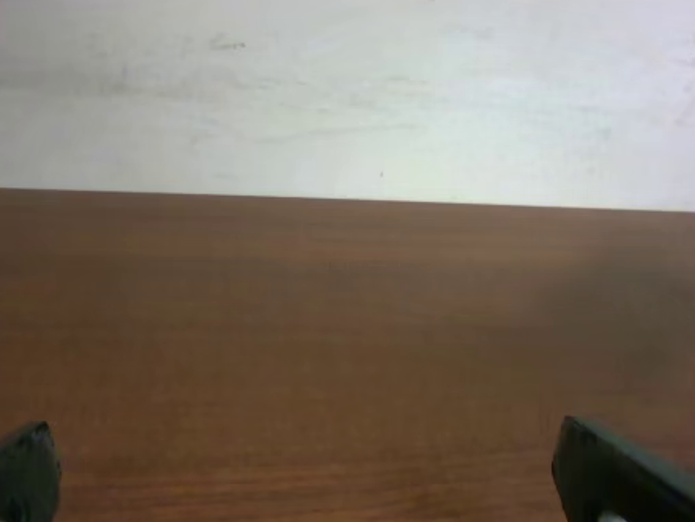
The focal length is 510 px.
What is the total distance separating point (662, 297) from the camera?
503 mm

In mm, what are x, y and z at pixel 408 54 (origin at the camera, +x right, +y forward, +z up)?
(65, 561, 224)

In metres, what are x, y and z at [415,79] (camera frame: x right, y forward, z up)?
(0.074, 0.575, 0.201)

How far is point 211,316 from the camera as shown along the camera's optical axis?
0.403 metres

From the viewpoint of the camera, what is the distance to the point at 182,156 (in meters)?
0.581

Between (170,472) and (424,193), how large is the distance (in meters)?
0.461

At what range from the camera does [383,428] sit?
0.325m

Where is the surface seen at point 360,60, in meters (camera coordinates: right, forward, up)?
(0.013, 0.557, 0.217)

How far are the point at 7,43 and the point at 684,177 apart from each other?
809mm

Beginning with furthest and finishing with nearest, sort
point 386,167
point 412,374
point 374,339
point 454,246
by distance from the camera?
point 386,167 → point 454,246 → point 374,339 → point 412,374

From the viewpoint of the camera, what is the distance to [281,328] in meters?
0.399

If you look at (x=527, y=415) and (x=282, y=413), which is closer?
(x=282, y=413)

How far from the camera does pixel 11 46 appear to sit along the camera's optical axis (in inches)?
19.70

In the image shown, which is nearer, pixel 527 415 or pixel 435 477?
pixel 435 477

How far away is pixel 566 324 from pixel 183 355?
317mm

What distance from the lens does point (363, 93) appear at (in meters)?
0.574

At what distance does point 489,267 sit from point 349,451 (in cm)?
27.8

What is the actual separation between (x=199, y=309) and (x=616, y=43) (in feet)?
1.751

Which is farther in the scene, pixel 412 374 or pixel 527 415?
pixel 412 374

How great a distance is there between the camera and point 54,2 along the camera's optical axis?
488mm

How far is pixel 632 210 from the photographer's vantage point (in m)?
0.692

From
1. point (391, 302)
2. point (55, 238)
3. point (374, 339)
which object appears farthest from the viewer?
point (55, 238)

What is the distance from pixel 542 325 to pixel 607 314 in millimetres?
71
